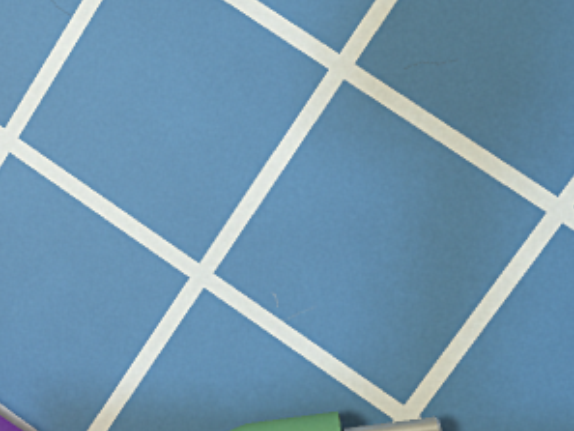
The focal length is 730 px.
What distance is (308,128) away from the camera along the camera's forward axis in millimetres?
141

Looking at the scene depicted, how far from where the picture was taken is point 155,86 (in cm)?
14.3

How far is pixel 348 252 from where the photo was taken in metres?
0.141

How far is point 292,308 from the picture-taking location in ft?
0.466

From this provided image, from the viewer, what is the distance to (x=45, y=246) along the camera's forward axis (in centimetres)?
14.5

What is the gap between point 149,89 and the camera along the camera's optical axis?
14.3 centimetres

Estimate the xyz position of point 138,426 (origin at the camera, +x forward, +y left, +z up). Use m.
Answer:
(0.144, 0.030, -0.043)

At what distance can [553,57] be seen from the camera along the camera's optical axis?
13.9 cm

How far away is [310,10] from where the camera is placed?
14.1cm

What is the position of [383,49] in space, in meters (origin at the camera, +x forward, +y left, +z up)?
(0.140, -0.018, 0.031)

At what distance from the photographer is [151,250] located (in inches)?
5.64

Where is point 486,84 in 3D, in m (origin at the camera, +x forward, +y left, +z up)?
(0.139, -0.036, 0.024)
